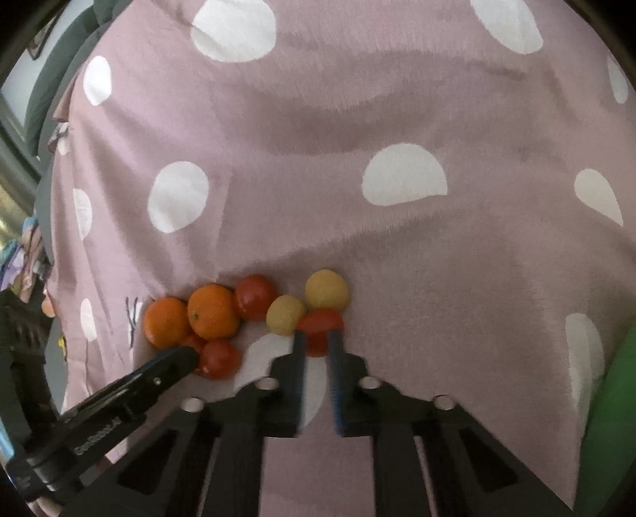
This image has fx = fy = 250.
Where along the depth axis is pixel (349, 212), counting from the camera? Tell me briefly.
Around 0.165 m.
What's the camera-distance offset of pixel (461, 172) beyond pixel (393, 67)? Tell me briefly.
It's 0.043 m deeper.
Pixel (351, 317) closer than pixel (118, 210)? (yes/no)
yes
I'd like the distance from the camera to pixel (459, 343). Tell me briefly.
Estimated at 0.107 m.
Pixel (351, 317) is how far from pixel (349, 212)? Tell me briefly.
Best guess: 0.071 m.
